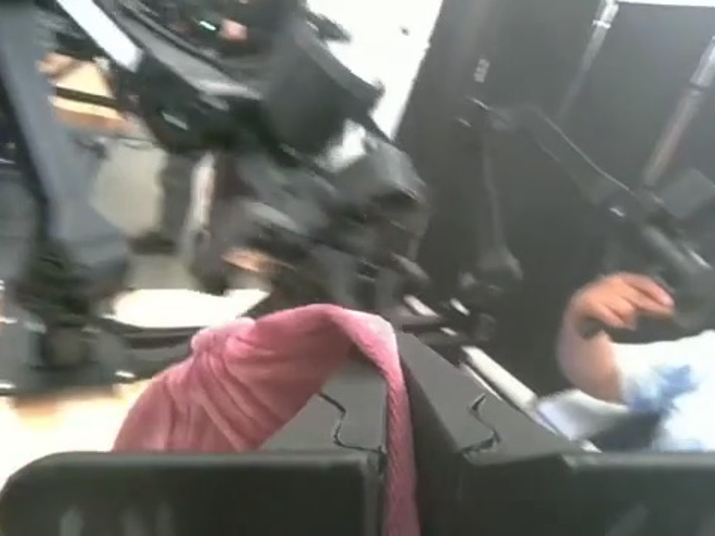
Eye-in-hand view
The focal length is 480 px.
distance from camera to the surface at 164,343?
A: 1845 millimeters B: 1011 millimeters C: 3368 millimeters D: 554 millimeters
D

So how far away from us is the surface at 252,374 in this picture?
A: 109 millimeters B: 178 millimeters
A

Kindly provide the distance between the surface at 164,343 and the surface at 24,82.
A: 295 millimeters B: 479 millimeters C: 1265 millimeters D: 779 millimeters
A

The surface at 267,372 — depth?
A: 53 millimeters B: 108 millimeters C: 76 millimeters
B

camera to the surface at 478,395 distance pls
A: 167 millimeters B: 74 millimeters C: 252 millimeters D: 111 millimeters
B

